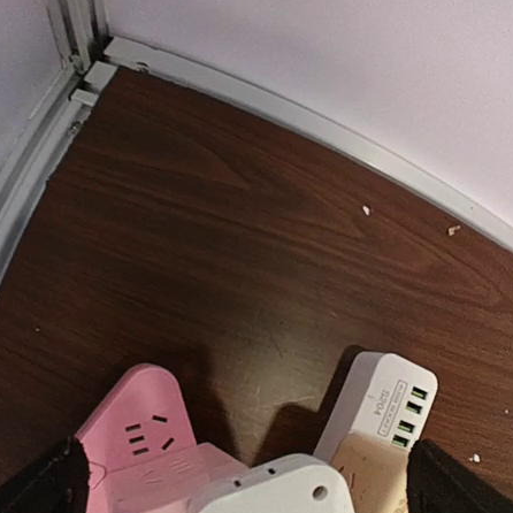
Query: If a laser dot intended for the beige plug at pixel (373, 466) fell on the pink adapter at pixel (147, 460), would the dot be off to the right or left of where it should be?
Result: left
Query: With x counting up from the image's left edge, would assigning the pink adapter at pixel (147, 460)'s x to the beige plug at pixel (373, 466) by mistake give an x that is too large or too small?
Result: too small
